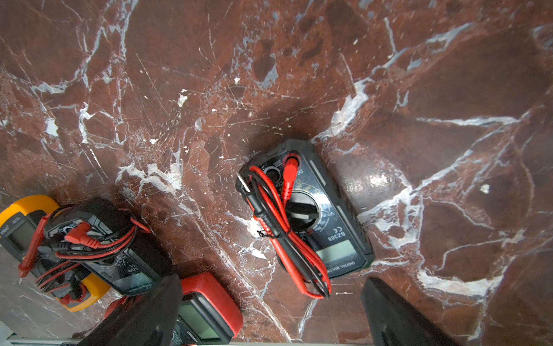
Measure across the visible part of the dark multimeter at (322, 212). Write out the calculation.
Physical size ≈ 11.5 cm
Edges: (269, 151), (368, 265)
Apparent size = sqrt((368 - 269)^2 + (265 - 151)^2) = 151 px
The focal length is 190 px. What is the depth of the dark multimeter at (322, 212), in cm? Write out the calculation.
Distance from the camera = focal length * physical size / apparent size = 190 * 11.5 / 151 = 14.5 cm
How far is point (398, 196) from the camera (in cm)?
15.9
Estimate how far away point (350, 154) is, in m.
0.153
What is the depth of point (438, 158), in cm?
14.2
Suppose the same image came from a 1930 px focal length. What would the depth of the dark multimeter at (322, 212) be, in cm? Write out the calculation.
Distance from the camera = focal length * physical size / apparent size = 1930 * 11.5 / 151 = 147.0 cm
